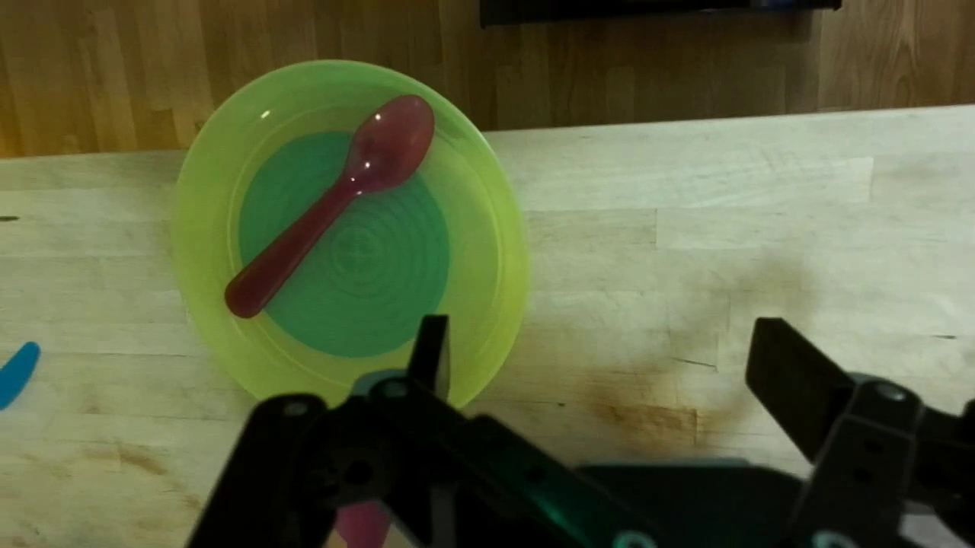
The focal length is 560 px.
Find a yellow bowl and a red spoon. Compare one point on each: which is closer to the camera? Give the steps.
Yellow bowl: at (421, 253), depth ~ 29.3 cm
Red spoon: at (394, 135), depth ~ 26.3 cm
Comparison: 26.3 < 29.3
Answer: red spoon
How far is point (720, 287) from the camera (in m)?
0.294
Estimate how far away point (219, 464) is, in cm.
40.1
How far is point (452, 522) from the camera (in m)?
0.099
